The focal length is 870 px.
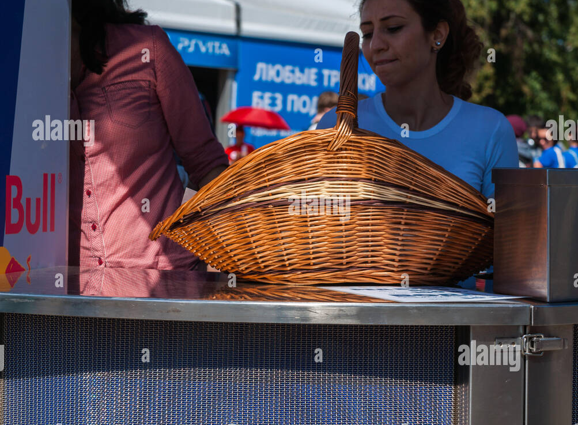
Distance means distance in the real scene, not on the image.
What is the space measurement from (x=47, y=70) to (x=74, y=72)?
0.34 meters

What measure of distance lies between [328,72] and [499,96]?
8.83 m

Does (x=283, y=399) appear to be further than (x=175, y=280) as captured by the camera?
No

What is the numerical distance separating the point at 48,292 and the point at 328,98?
448 cm

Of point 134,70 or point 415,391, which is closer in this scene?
point 415,391

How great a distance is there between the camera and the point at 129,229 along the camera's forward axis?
7.73 ft

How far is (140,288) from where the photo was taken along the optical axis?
1563 mm

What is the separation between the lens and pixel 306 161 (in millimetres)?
1559

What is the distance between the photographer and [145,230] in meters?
2.38

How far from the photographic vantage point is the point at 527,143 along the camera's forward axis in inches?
346

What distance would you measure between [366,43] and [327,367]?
4.73ft

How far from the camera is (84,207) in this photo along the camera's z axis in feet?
7.75

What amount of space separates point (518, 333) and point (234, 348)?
46 cm

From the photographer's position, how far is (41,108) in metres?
2.00

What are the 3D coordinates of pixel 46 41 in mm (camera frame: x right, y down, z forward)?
(-551, -388, 2016)

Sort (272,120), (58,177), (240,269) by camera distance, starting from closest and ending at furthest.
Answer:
1. (240,269)
2. (58,177)
3. (272,120)

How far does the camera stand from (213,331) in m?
1.45

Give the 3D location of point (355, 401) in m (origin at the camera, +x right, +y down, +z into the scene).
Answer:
(0.11, 0.32, 1.45)

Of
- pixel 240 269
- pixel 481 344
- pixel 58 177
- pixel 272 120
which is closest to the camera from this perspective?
pixel 481 344

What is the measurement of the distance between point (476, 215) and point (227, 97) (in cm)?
549

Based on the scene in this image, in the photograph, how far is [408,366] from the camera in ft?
4.78

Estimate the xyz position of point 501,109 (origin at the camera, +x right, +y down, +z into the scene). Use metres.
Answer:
(3.82, -1.85, 15.59)
